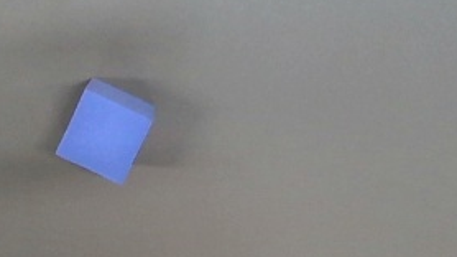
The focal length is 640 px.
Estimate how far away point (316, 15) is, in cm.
54.4
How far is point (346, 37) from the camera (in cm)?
54.8
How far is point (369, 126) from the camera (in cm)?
56.5
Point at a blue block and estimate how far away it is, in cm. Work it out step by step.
Pixel: (107, 129)
Edge pixels: (74, 115), (139, 146)
Size in the image = √((139 − 74)² + (146 − 115)²) = 72 px
True size ≈ 5.7 cm
Depth = focal length × true size ÷ size in the image = 640 × 5.7 ÷ 72 = 50.7 cm
